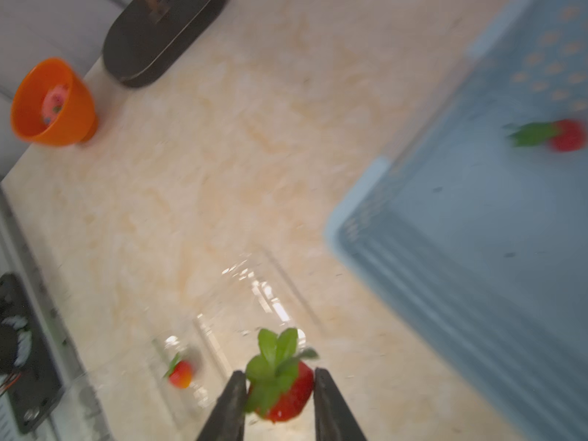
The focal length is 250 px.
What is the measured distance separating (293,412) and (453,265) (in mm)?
185

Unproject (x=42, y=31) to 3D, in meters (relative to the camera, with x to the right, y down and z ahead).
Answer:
(-0.371, -0.261, 0.354)

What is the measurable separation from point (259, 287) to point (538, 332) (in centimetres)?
22.4

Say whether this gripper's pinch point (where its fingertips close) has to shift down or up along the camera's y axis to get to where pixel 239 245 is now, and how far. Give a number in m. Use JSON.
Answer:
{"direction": "up", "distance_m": 0.028}

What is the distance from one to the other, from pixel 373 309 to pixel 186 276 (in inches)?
7.81

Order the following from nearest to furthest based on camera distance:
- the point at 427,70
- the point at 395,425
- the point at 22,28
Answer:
the point at 395,425
the point at 427,70
the point at 22,28

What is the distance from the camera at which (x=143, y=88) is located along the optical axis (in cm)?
34.2

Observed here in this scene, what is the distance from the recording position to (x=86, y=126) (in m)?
0.323

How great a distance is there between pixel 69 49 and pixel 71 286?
34.6 centimetres

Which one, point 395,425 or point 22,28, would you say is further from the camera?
point 22,28

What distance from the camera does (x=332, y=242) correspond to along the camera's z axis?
0.154 metres

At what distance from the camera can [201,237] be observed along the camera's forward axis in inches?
10.84

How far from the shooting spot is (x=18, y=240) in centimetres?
35.2

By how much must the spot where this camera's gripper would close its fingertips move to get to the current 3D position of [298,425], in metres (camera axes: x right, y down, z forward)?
(0.008, 0.115, 0.121)

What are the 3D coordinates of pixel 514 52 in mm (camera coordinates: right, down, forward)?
(161, -115, 194)

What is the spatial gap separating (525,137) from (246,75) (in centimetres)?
28.1

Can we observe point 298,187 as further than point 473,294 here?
Yes

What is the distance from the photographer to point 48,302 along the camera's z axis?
1.037 feet

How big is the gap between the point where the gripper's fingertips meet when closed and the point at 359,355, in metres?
0.146

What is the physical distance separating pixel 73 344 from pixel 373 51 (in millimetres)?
476

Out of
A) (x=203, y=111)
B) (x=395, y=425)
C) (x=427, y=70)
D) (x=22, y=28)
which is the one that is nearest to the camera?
(x=395, y=425)

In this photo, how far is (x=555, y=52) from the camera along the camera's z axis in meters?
0.181

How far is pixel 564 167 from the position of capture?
8.07 inches

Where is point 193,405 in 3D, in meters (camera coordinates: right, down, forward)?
(-0.103, 0.175, 0.240)

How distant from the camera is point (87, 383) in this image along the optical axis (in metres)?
0.276

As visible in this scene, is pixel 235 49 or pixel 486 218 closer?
pixel 486 218

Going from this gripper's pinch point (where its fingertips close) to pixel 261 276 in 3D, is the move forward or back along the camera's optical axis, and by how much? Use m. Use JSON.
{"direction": "forward", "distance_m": 0.156}
